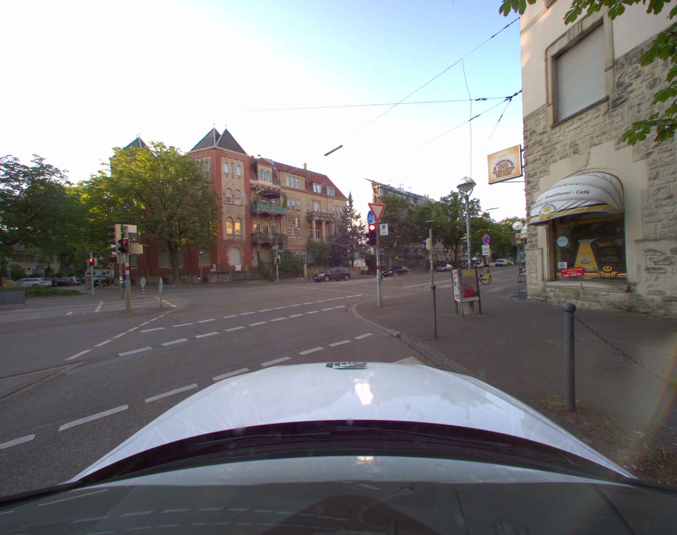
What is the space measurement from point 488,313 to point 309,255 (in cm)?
3532

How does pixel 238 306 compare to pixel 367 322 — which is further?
pixel 238 306

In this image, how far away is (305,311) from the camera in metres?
9.09

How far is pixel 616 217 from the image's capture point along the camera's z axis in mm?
6167

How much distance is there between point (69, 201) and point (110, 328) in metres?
25.3

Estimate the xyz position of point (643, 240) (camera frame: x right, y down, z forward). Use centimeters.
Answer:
(659, -54, 556)

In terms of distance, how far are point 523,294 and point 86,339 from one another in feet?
41.9

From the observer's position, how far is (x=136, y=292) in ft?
77.6

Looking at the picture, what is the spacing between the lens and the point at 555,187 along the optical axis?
6.53 metres

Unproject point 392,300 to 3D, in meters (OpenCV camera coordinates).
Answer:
(2.10, 1.47, 10.87)

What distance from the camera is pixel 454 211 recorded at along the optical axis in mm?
54339

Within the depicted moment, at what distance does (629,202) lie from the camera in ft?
19.1

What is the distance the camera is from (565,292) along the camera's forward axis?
23.4 ft

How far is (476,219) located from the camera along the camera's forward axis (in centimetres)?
5104

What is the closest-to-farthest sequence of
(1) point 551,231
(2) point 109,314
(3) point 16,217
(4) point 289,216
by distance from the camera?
1. (1) point 551,231
2. (2) point 109,314
3. (3) point 16,217
4. (4) point 289,216

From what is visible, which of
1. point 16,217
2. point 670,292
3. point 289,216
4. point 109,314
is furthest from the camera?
point 289,216

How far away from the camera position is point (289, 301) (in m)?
11.8

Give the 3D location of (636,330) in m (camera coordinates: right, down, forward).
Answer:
(5.39, 1.16, 4.66)

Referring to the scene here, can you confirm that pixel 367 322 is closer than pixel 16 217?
Yes

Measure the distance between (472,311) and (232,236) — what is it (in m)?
32.1

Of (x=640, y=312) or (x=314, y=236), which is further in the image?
(x=314, y=236)

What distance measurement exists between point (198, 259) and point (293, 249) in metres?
12.9

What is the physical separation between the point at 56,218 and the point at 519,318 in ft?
102
